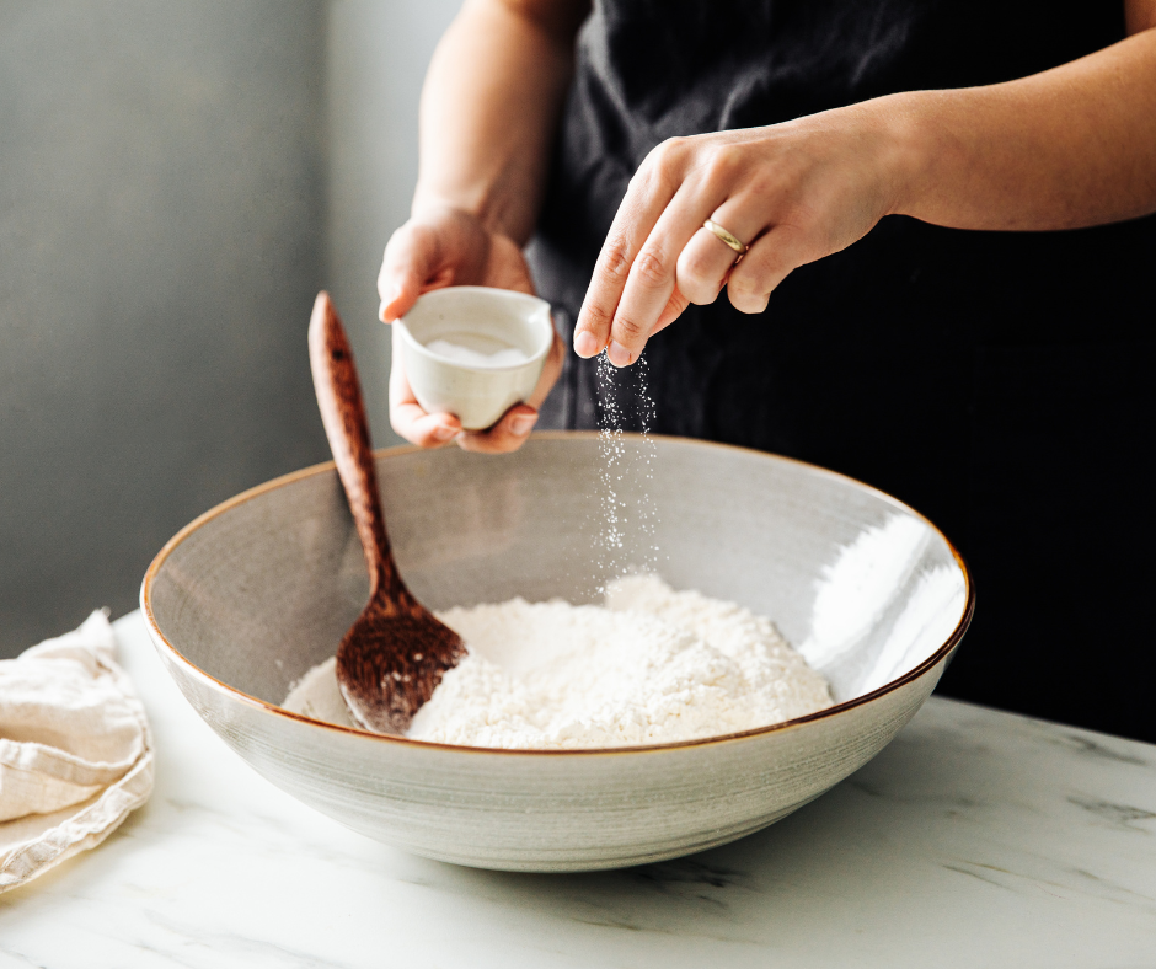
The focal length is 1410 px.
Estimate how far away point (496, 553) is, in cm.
68.2
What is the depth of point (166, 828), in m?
0.531
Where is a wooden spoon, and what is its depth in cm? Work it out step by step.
Location: (394, 614)
Endpoints: (320, 293), (405, 728)
Apparent span = sqrt((405 - 320)^2 + (728 - 293)^2) = 443 px
True span: about 19.2 cm
Distance from the camera = focal length * true span / apparent span = 1410 * 19.2 / 443 = 61.1 cm
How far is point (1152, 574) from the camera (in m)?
0.692
